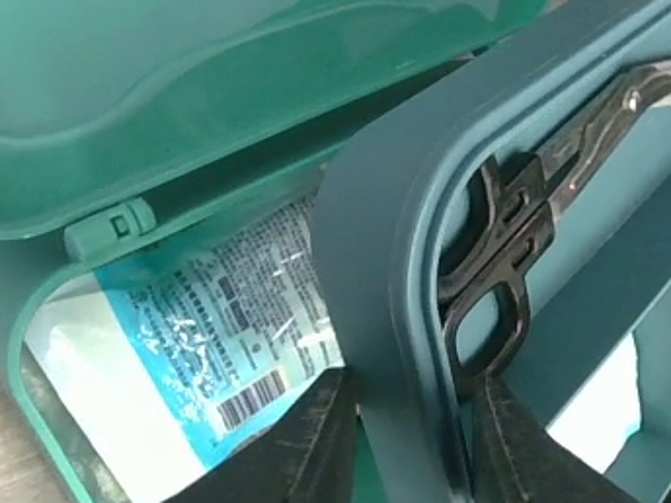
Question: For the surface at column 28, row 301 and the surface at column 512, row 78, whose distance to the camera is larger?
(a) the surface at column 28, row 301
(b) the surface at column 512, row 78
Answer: a

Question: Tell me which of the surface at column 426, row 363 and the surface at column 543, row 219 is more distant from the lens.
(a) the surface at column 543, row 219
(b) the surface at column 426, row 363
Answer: a

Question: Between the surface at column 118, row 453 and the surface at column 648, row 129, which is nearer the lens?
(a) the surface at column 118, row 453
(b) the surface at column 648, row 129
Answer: b

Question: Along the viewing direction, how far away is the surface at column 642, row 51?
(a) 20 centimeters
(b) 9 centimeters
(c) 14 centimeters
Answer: a

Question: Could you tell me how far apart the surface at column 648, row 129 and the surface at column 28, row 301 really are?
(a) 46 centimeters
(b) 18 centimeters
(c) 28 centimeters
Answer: b

